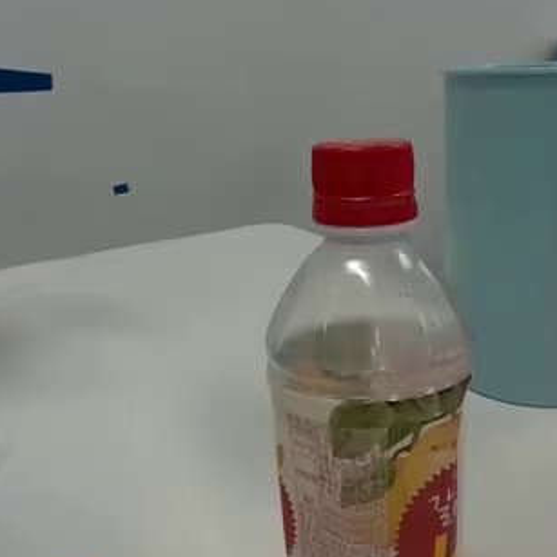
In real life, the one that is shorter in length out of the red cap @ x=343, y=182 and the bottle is the red cap.
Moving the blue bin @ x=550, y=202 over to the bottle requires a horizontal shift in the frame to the left.
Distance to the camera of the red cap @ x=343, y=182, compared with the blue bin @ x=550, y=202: closer.
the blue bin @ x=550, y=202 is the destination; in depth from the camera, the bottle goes farther
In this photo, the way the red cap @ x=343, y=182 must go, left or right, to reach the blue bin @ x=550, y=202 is right.
